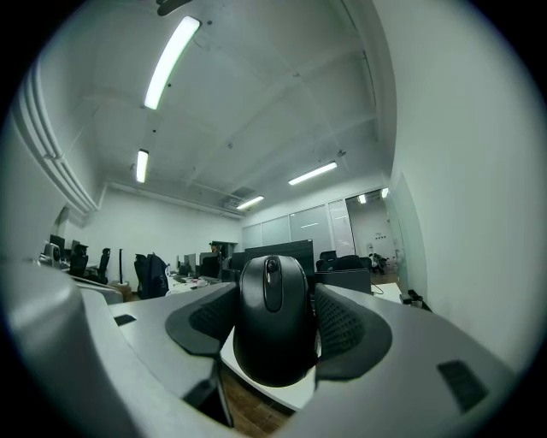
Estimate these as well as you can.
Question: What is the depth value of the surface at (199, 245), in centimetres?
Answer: About 476.1 centimetres from the camera.

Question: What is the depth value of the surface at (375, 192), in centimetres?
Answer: About 297.3 centimetres from the camera.

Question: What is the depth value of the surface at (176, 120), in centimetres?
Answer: About 198.4 centimetres from the camera.

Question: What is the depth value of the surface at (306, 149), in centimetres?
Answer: About 346.4 centimetres from the camera.

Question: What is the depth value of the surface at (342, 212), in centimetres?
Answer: About 341.4 centimetres from the camera.

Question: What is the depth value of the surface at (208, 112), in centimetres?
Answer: About 205.5 centimetres from the camera.

